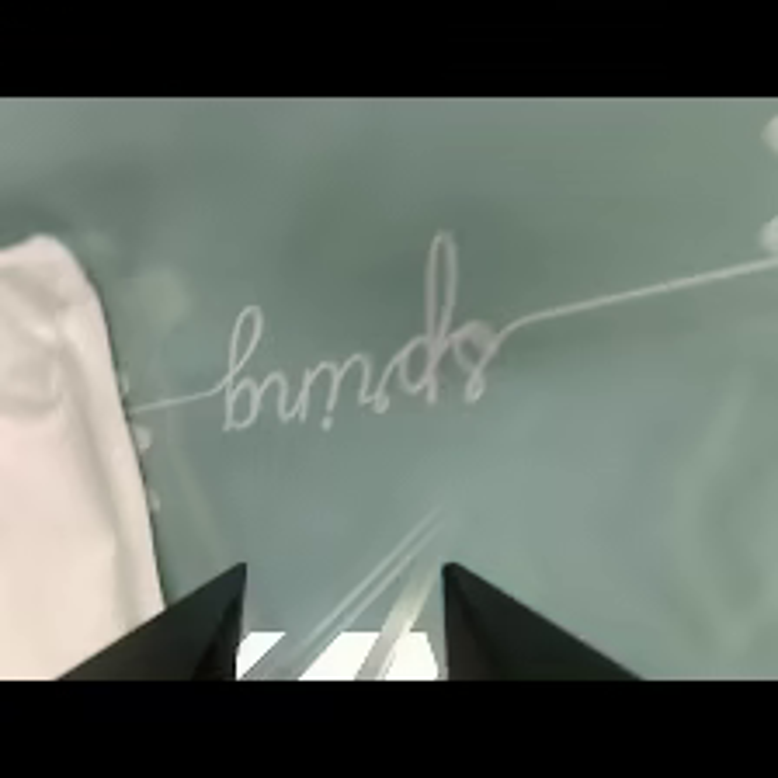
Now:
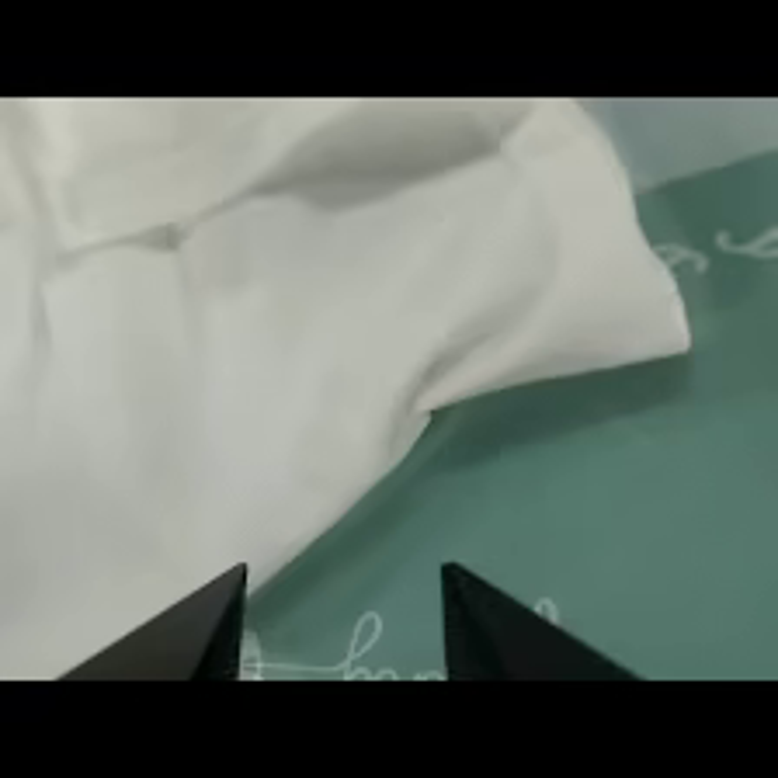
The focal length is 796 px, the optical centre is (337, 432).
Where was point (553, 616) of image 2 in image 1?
[453, 256]
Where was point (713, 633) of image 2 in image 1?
[630, 223]
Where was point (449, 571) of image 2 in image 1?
on the gripper
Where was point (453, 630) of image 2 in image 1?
on the gripper
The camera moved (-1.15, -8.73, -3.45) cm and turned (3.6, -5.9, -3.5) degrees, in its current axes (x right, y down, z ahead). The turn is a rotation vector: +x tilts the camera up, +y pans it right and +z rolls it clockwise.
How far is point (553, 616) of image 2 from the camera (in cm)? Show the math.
Match in image 1: (453, 256)
Lens distortion: small
Corrected for the turn = (453, 256) rotated by (-3.6, 5.9, 3.5) degrees = (546, 315)
Shift in y = 315 - 616 = -301 px
Pixels from centre = 315 - 432 = -117 px
Depth = (focal length · move down - pixels from centre · move ahead) / shift = (796 · (-8.73) - (-117) · (-3.45)) / (-301) = (-6949.08 - 403.65) / (-301) = -7352.73 / (-301) = 24.4 cm
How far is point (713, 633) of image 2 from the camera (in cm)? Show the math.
Match in image 1: (630, 223)
Lens distortion: small
Corrected for the turn = (630, 223) rotated by (-3.6, 5.9, 3.5) degrees = (733, 289)
Shift in y = 289 - 633 = -344 px
Pixels from centre = 289 - 432 = -143 px
Depth = (focal length · move down - pixels from centre · move ahead) / shift = (796 · (-8.73) - (-143) · (-3.45)) / (-344) = (-6949.08 - 493.35) / (-344) = -7442.43 / (-344) = 21.6 cm
